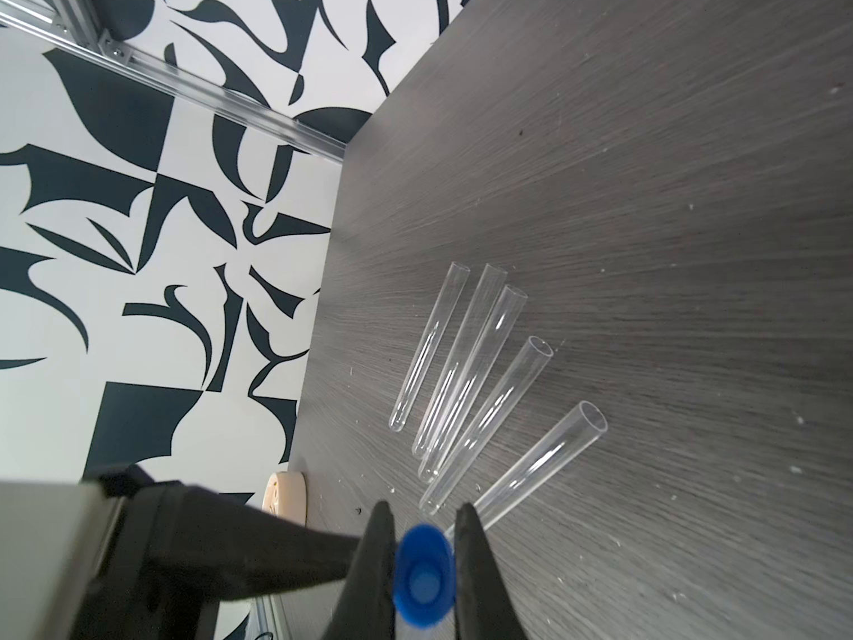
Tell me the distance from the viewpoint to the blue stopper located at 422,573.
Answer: Looks like 8.3 cm.
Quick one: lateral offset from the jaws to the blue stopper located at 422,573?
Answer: My estimate is 0.4 cm to the left.
